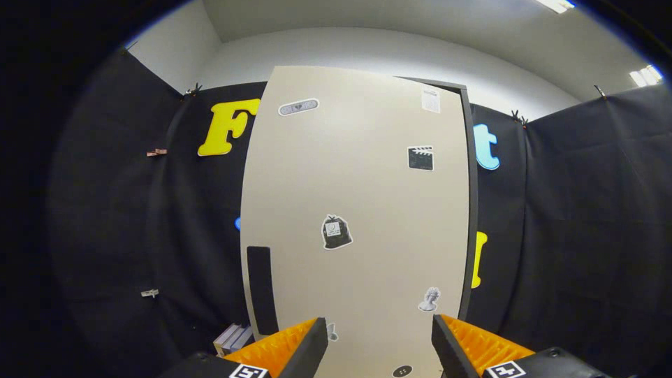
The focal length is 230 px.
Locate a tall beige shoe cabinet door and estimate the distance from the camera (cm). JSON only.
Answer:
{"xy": [361, 242], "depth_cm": 29.1}

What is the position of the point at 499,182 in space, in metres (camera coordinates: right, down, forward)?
(0.730, -0.065, 0.855)

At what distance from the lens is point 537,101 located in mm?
946

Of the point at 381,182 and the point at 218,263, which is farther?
the point at 218,263

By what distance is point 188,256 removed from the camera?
0.772 meters

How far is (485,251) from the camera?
80.7 centimetres

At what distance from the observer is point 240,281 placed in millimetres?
776

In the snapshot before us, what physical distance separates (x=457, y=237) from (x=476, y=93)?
108.8 centimetres

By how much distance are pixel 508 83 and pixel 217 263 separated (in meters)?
1.863

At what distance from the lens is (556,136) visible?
0.676 metres

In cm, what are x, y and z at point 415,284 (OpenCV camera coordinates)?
(11.1, 15.6, 28.7)

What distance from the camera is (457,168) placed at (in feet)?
1.074

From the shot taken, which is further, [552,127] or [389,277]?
[552,127]

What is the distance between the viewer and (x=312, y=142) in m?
0.306

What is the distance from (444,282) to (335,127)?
31.0 centimetres

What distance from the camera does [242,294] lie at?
2.512 ft

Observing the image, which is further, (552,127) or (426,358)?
(552,127)

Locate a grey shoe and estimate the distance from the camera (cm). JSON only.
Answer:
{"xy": [233, 338], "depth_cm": 43.7}

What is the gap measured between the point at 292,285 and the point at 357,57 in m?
1.163
